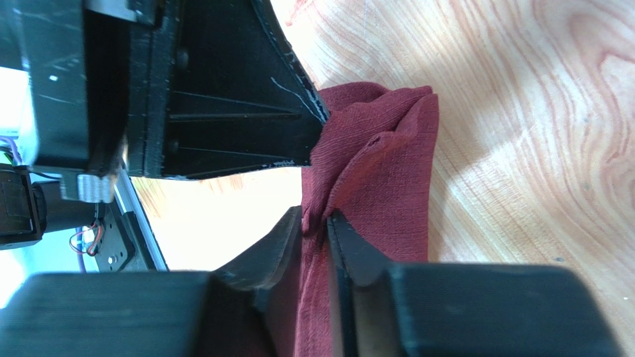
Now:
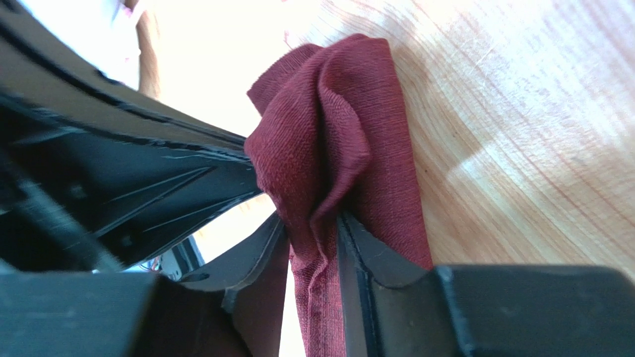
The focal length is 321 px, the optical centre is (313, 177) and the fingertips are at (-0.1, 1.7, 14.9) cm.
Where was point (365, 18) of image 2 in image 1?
[355, 54]
